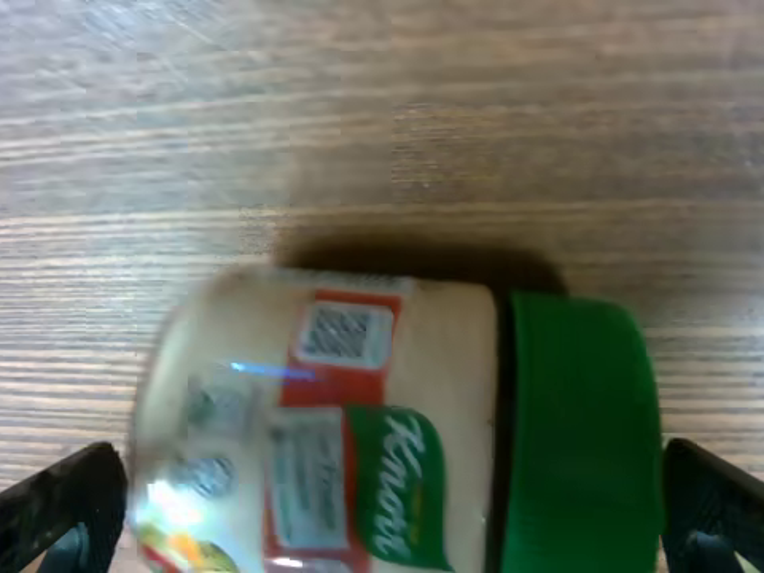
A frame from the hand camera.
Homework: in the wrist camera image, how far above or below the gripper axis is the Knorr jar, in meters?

Up 0.019 m

